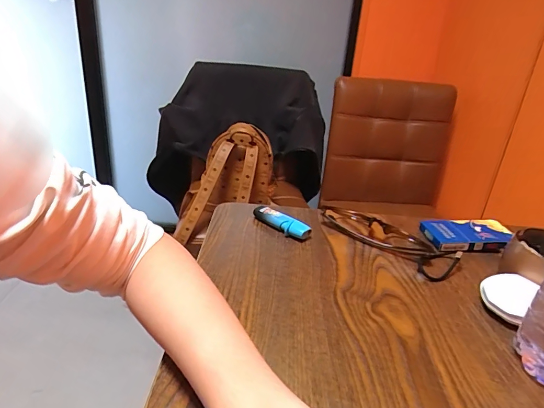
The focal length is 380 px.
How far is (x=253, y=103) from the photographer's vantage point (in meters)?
1.364

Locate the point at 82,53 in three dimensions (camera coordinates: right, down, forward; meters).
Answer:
(-0.817, -0.650, 1.631)

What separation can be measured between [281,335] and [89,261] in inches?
6.26

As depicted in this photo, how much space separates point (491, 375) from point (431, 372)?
47mm

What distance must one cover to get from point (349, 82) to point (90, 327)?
122.6 cm

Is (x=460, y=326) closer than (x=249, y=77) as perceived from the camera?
Yes

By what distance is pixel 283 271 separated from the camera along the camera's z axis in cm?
39.2

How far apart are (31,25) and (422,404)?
1.874 meters

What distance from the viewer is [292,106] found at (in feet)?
4.287

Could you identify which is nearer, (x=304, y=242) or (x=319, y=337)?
(x=319, y=337)

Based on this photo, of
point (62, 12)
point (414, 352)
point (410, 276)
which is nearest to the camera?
point (414, 352)

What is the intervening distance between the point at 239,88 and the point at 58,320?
1.041 meters

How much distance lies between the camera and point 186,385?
258 millimetres

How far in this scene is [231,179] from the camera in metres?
1.130

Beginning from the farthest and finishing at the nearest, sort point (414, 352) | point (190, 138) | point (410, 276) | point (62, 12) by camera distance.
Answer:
point (62, 12)
point (190, 138)
point (410, 276)
point (414, 352)

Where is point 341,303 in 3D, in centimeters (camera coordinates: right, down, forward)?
(6.4, 9.3, 35.1)

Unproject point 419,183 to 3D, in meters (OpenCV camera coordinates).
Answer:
(0.540, -0.074, 1.385)

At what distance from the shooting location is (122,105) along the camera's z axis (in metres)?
1.719

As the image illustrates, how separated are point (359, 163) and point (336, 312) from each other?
107.5cm

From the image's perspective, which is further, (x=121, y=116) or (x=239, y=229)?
(x=121, y=116)

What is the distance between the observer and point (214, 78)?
4.548ft

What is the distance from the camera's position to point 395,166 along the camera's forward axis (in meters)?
1.335

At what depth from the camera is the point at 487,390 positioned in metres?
0.276
